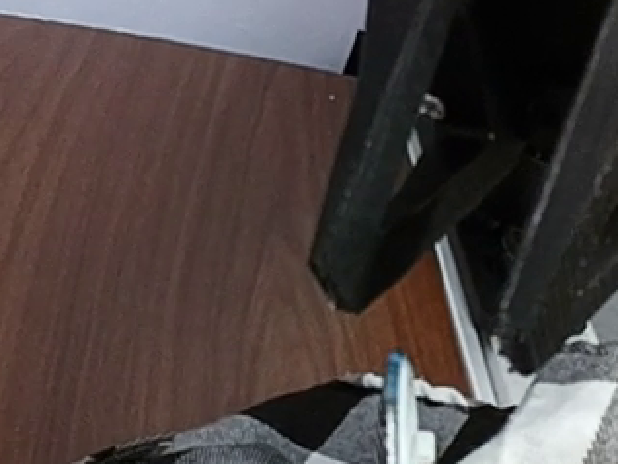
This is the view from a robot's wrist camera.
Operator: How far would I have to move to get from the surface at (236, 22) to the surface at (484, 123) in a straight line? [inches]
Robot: They're about 16.7 inches apart.
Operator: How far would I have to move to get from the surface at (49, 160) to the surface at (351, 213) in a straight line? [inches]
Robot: They're about 11.2 inches apart.
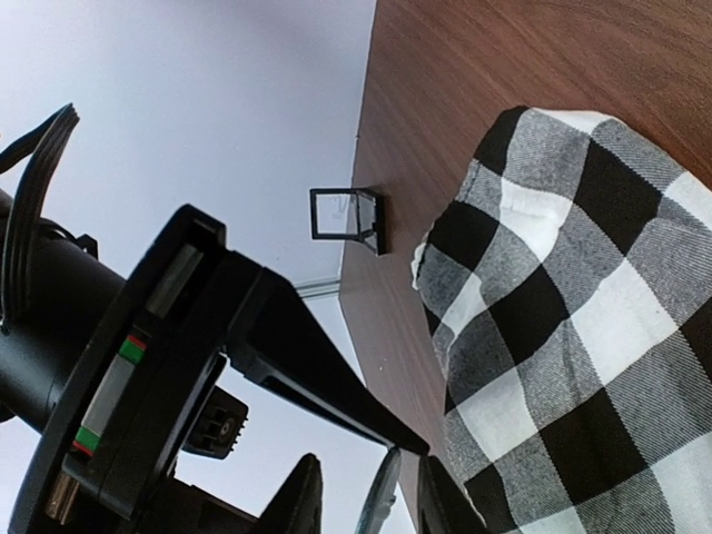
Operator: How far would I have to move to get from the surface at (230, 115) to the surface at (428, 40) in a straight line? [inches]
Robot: They're about 12.0 inches apart.
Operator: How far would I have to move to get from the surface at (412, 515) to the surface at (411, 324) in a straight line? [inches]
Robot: They're about 14.1 inches apart.
